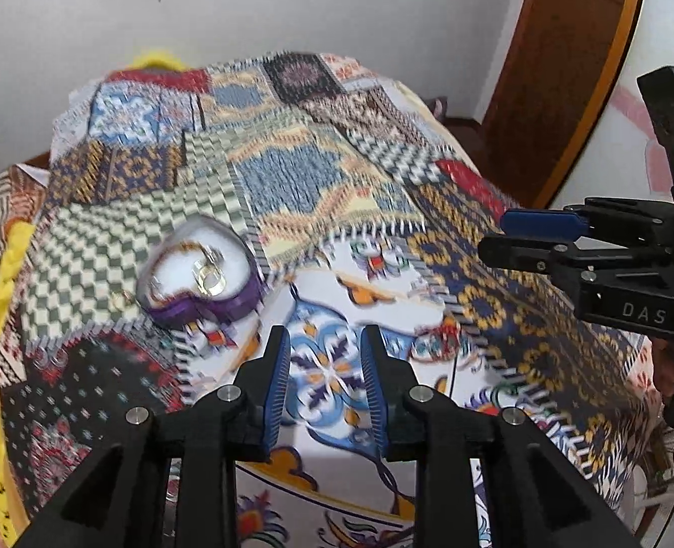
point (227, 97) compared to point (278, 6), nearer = point (227, 97)
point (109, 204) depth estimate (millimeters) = 304
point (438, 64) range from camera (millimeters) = 1470
